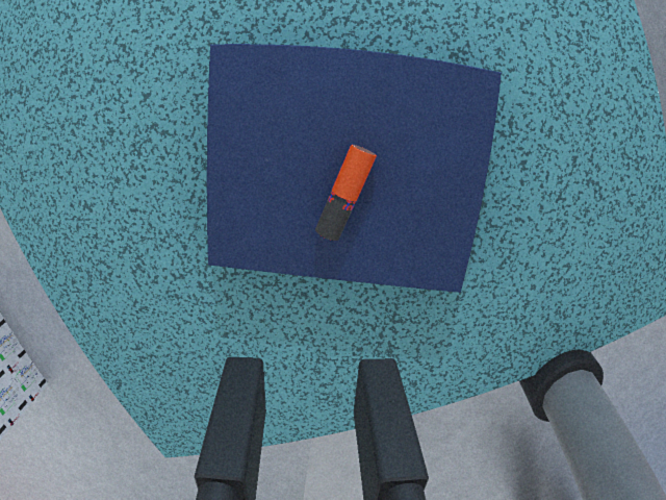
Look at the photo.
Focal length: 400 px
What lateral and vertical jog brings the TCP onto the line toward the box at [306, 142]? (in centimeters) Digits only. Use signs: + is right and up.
(-0.2, +4.1)

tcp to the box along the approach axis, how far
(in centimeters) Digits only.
19.5

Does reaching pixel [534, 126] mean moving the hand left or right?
right

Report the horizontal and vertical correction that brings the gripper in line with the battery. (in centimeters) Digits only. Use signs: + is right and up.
(+2.4, +1.0)

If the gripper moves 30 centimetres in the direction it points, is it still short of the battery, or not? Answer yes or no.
No.

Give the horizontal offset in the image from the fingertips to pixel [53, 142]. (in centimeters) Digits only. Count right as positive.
-24.1

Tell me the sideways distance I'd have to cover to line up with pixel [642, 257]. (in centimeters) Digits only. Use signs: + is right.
+33.3

